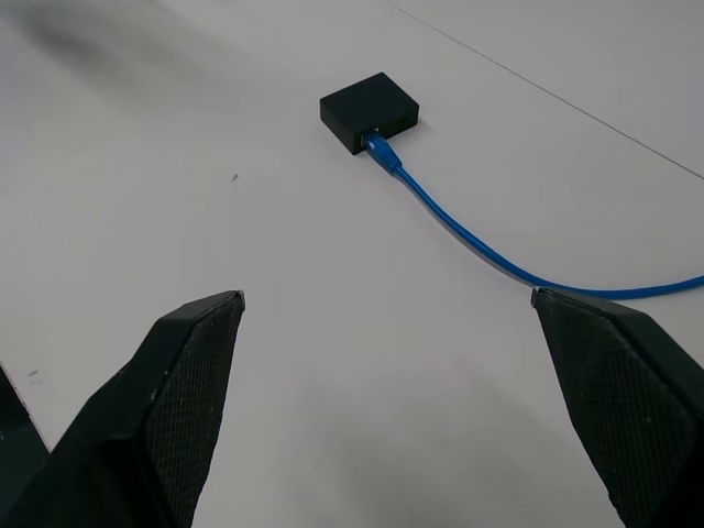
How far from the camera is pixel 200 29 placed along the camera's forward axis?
0.364 metres

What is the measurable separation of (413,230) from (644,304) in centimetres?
12.9

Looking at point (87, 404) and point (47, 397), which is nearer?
point (87, 404)

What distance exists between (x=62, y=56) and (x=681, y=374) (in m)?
0.444

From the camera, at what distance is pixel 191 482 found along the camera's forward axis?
0.070 meters

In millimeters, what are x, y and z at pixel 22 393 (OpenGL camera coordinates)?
(-164, -66, -217)

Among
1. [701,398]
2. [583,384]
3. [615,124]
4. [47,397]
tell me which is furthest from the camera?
[615,124]

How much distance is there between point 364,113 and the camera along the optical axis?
0.947 feet

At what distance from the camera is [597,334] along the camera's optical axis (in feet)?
0.252

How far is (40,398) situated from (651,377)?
0.838 ft

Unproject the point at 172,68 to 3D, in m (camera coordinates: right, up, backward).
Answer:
(-0.138, 0.154, -0.341)

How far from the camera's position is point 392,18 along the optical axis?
0.369m

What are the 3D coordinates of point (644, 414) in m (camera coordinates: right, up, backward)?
(0.045, -0.023, -0.065)

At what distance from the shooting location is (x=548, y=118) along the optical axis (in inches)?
12.23

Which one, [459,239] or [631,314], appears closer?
[631,314]

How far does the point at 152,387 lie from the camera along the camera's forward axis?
6.2 centimetres

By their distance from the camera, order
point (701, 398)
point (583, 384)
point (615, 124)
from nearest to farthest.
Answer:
point (701, 398) < point (583, 384) < point (615, 124)

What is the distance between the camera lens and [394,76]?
0.330 metres

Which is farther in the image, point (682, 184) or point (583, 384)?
point (682, 184)

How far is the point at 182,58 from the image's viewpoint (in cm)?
34.6

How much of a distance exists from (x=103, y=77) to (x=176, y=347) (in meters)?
0.352

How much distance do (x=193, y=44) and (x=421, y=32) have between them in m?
0.190
